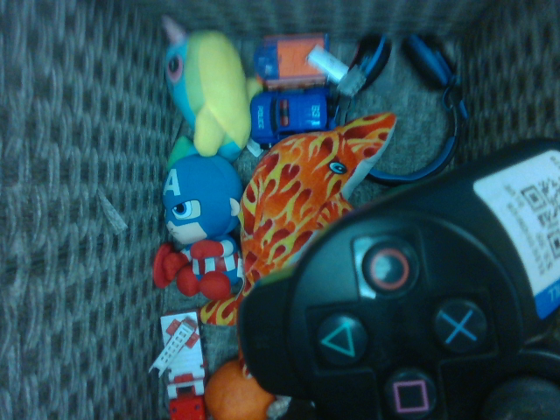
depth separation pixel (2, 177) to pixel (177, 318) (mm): 147
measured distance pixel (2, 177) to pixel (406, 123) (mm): 204
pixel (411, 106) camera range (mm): 294
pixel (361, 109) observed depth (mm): 295
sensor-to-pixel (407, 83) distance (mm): 294
